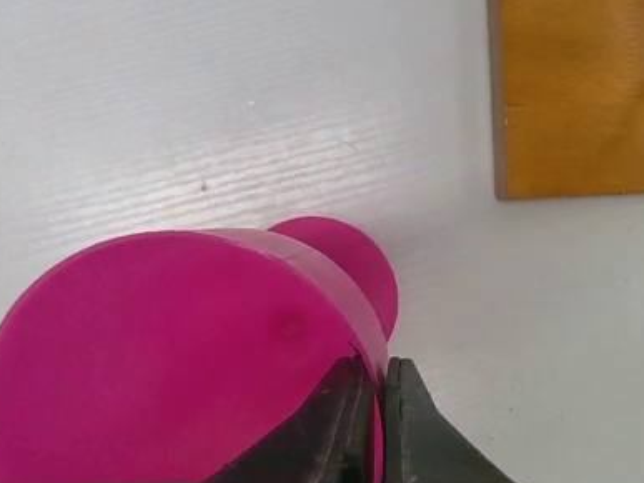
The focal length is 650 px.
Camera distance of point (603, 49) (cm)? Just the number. 27.9
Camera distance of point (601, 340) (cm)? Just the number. 30.3
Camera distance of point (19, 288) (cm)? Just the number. 30.2
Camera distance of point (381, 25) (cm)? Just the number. 29.8
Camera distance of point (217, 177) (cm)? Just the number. 30.1
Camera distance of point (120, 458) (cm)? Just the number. 14.3
